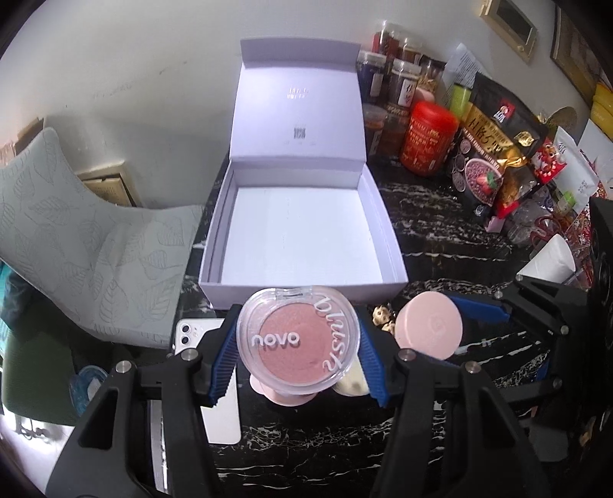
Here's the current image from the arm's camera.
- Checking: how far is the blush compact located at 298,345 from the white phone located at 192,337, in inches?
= 7.5
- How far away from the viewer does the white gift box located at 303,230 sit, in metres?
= 0.333
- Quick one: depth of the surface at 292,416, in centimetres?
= 19.3
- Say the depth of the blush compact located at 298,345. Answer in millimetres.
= 96
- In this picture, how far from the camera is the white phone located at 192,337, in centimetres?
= 23.3
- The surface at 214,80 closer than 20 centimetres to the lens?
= No
